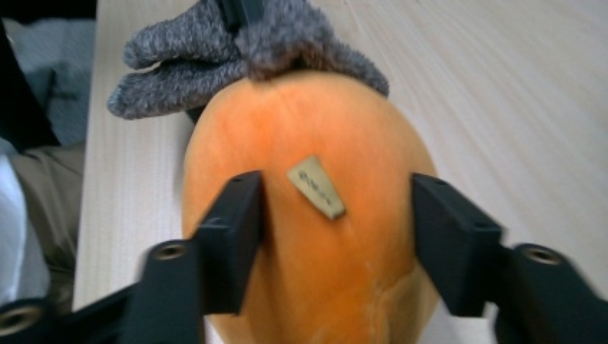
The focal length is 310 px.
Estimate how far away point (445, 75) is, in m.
0.286
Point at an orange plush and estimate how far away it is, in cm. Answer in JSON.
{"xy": [340, 290], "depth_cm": 8.1}
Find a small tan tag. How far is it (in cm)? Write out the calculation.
Position in the image: (307, 175)
Opposite edges: (300, 163), (332, 218)
Size in pixels = √((332 − 300)² + (218 − 163)²) = 64 px
Real size ≈ 1.7 cm
Depth = focal length × real size ÷ size in pixels = 310 × 1.7 ÷ 64 = 8.2 cm
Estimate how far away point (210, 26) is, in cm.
14.2
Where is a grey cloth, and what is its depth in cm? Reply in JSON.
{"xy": [290, 42], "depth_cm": 12.2}
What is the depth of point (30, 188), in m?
0.296
